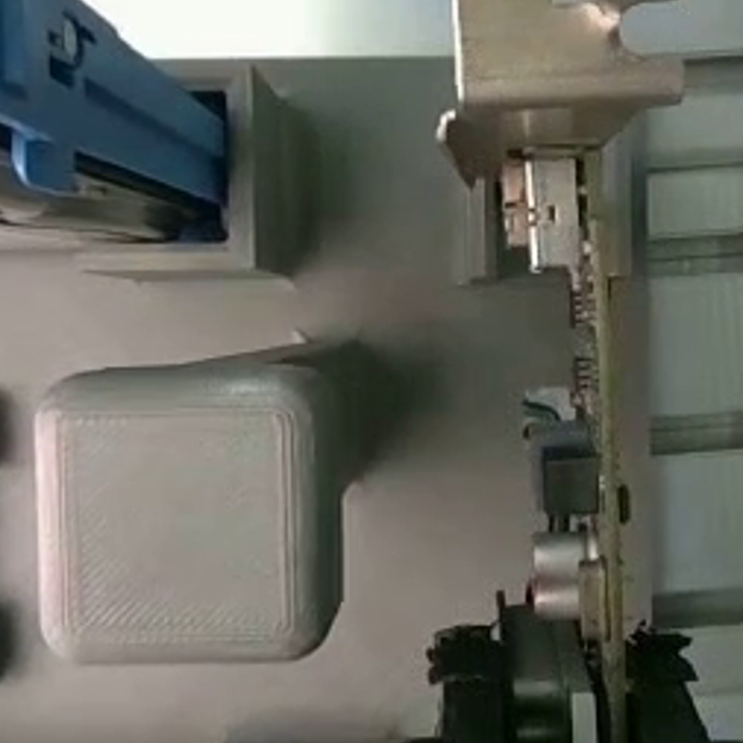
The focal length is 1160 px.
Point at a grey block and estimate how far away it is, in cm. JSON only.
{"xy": [189, 483], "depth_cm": 11.2}
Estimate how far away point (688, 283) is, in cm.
25.9
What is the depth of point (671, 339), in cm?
25.9
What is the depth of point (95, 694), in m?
0.252
